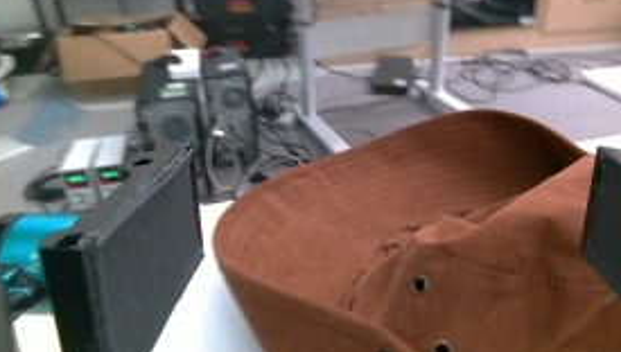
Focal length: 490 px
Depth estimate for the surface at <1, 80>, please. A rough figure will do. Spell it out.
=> Two hundred fifty-two centimetres
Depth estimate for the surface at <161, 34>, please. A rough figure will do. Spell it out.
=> Two hundred twenty-nine centimetres
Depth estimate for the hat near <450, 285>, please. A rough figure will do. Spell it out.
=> Twenty centimetres
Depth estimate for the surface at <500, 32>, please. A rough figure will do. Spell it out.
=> Two hundred seventy-nine centimetres
